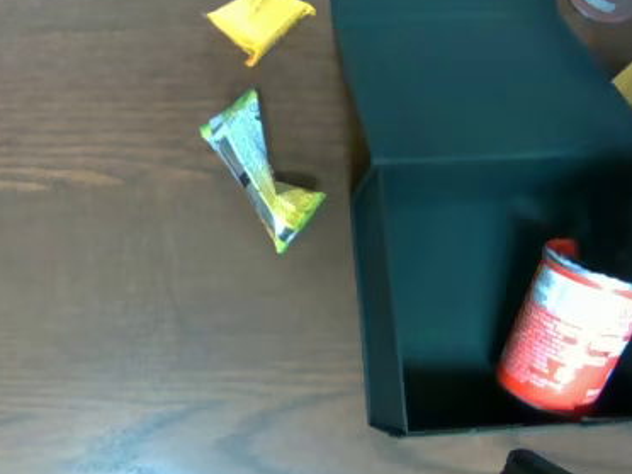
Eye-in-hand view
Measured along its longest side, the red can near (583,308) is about 9.8 centimetres.
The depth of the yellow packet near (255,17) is 45.4 centimetres.
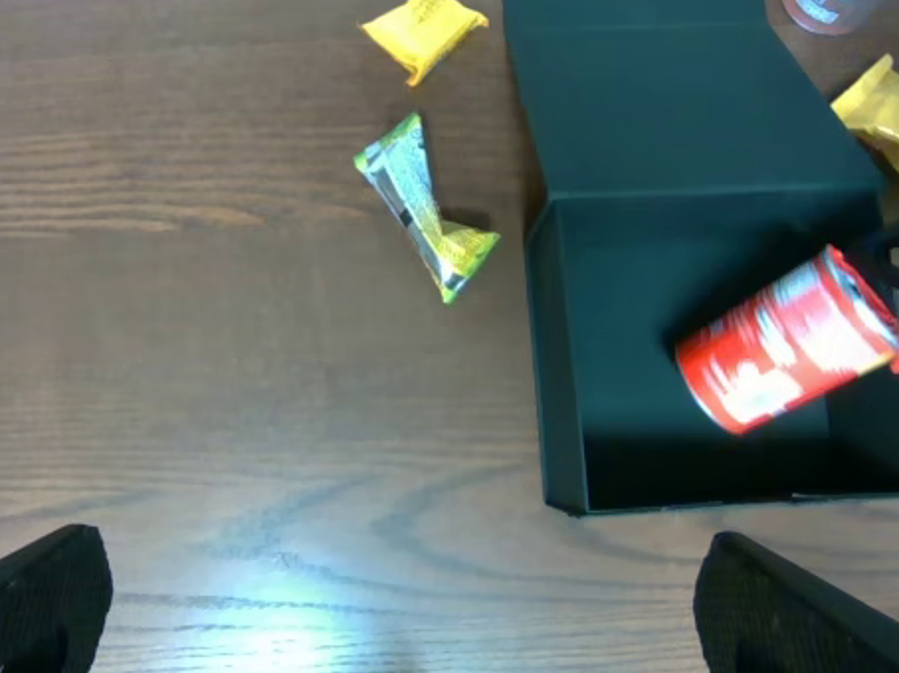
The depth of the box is 37.8 centimetres.
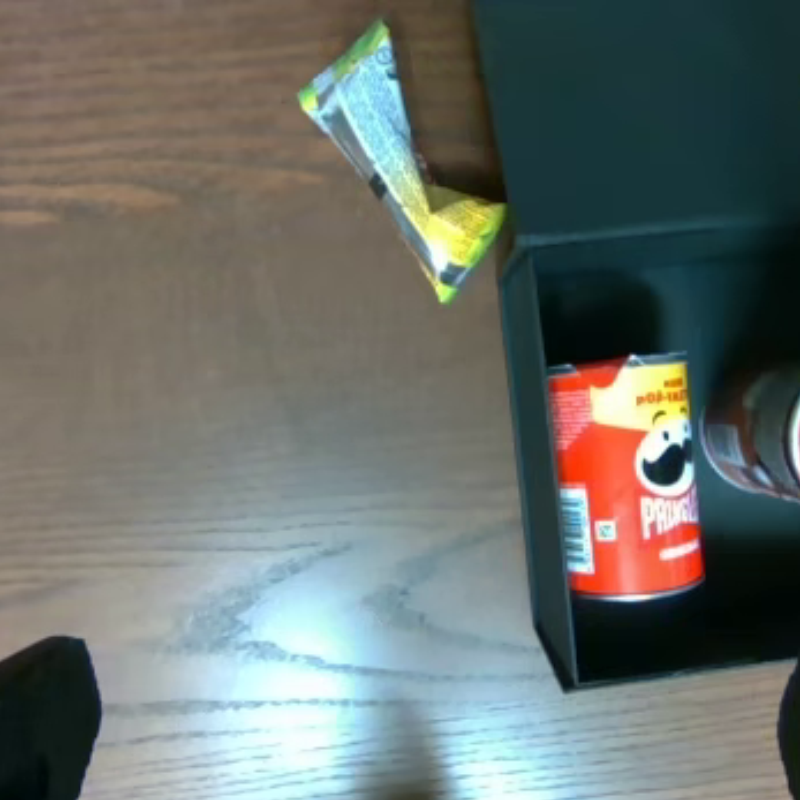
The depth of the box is 29.5 centimetres.
